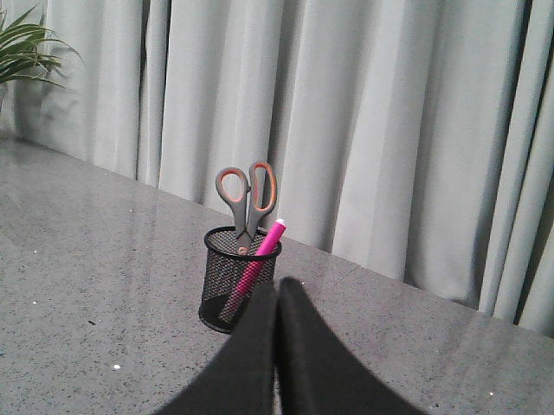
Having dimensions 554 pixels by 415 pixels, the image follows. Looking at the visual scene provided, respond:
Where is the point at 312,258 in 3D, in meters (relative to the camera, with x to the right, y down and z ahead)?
(0.055, 0.100, 0.712)

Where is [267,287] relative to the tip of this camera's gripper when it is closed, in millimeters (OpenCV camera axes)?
(-4, -9, -9)

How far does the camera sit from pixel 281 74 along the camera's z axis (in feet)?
2.509

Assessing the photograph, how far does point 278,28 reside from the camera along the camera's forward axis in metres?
0.737

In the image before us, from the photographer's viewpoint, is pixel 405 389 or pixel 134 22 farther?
pixel 134 22

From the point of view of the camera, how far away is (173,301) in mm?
518

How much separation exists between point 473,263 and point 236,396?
0.670m

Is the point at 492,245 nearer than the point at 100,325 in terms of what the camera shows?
No

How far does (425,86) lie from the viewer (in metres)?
0.644

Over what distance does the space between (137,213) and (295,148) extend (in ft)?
1.021

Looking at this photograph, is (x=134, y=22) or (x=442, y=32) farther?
(x=134, y=22)

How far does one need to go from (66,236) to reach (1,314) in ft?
0.699

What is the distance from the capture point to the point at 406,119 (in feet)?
2.111

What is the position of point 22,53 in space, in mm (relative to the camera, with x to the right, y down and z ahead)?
(-622, -352, 1033)

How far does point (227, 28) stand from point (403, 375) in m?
0.662

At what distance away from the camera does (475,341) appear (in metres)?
0.549

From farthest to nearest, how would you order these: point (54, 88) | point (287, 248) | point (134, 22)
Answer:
1. point (54, 88)
2. point (134, 22)
3. point (287, 248)

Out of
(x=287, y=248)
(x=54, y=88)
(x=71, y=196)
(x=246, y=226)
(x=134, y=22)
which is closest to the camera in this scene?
(x=246, y=226)

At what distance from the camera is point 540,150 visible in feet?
1.899

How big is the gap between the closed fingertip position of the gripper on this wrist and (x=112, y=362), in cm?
34.7

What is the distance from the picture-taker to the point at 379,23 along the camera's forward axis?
64.7 centimetres

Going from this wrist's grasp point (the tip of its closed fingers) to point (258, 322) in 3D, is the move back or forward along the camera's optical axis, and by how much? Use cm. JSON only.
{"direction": "back", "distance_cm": 2.8}

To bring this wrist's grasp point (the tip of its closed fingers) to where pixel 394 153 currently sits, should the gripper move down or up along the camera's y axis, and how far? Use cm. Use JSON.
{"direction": "up", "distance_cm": 10.1}

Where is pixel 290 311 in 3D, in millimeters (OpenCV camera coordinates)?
(2, 25, 93)

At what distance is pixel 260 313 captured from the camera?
0.304 feet

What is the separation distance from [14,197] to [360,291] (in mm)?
616

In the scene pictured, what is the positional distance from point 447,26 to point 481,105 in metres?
0.128
